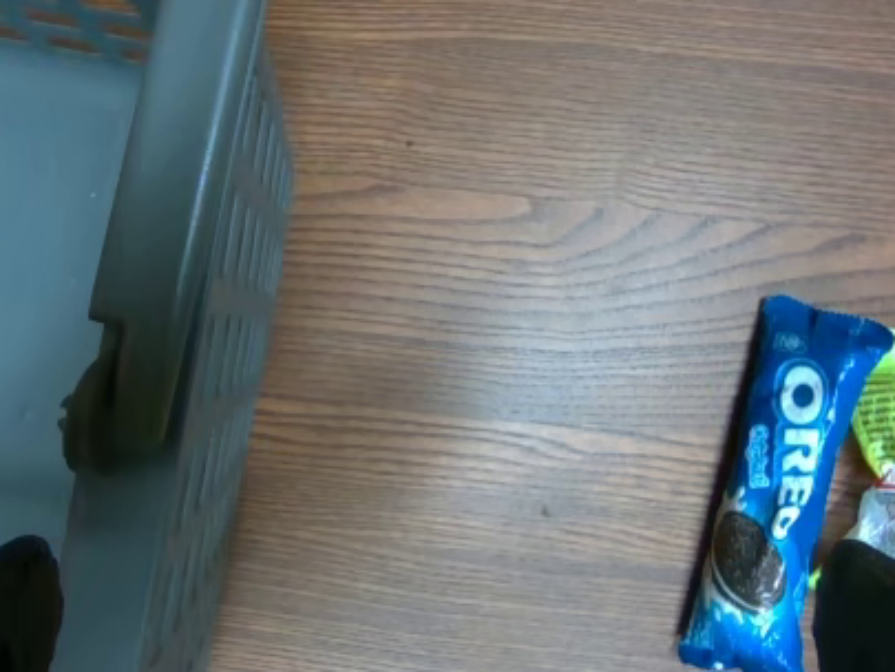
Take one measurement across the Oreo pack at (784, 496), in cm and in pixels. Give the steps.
Real span ≈ 18.6 cm
Edge pixels: (742, 668), (830, 312)
Span in the image = √((830 − 742)² + (668 − 312)²) = 367 px
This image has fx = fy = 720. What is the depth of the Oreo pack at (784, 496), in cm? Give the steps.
Depth = focal length × real span / span in the image = 720 × 18.6 / 367 = 36.5 cm
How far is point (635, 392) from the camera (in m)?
0.392
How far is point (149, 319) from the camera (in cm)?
11.3
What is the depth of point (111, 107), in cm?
37.2
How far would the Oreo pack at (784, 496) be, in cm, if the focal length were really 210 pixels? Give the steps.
Depth = focal length × real span / span in the image = 210 × 18.6 / 367 = 10.6 cm
